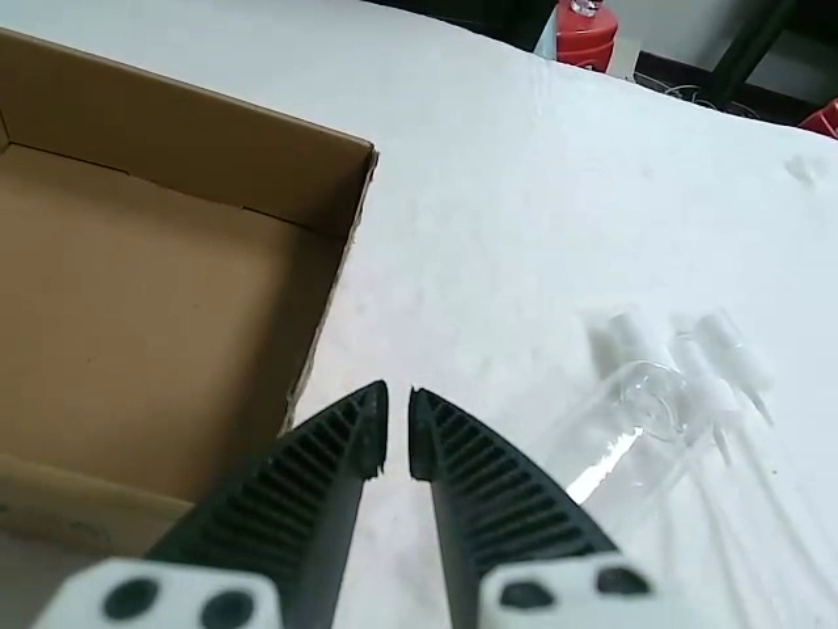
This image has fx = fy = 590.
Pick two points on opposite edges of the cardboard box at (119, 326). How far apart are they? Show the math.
Physical size ≈ 16.0 cm
Edges: (57, 539), (191, 87)
Size in pixels = √((191 - 57)² + (539 - 87)²) = 471 px
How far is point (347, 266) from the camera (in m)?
0.259
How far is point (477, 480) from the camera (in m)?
0.105
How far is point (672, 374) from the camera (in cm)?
23.7
